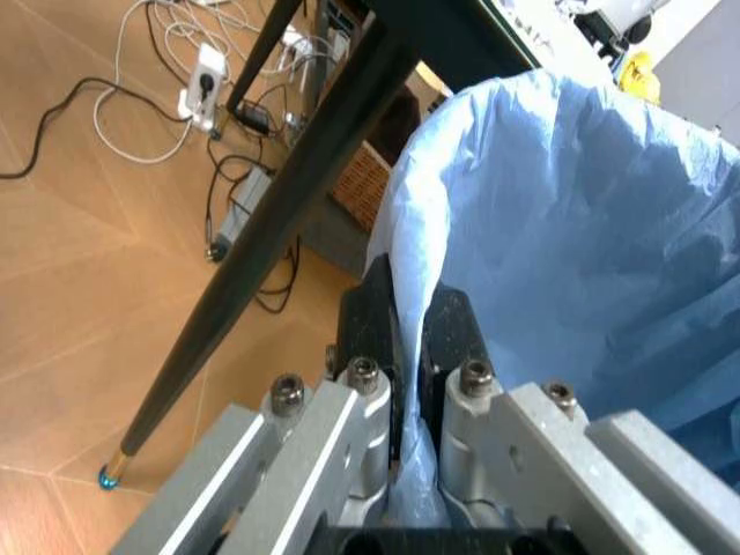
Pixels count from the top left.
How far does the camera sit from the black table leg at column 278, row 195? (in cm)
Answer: 37.8 cm
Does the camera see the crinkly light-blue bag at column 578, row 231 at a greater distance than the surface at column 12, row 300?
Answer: no
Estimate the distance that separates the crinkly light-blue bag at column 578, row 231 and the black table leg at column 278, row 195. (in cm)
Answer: 27.7 cm
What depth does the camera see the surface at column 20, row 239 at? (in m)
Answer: 0.722 m
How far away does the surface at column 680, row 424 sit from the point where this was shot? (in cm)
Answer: 20.1 cm
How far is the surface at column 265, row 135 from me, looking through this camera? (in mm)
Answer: 1308 mm
